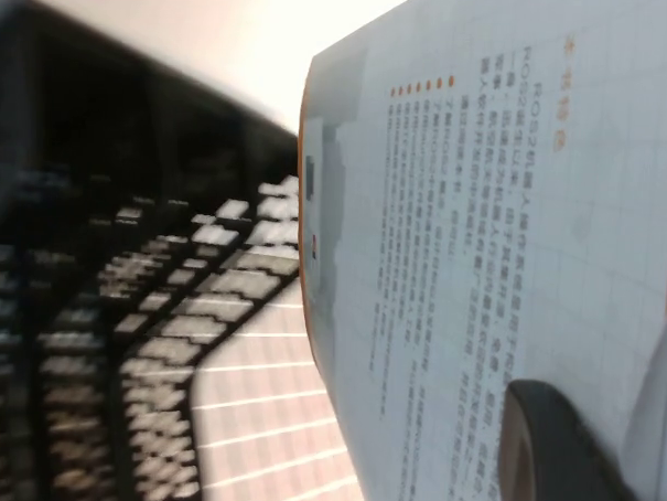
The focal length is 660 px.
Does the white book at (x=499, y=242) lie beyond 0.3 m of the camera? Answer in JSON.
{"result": false}
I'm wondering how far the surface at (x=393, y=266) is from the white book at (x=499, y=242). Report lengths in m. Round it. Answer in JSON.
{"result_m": 0.05}
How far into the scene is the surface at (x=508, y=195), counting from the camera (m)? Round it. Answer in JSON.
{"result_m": 0.13}
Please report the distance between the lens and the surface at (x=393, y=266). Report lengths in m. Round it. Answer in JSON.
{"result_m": 0.18}
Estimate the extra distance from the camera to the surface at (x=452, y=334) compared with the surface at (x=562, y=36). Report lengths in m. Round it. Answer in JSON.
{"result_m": 0.03}
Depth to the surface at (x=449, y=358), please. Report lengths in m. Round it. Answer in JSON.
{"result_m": 0.15}
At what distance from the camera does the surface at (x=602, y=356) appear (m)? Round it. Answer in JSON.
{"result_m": 0.10}
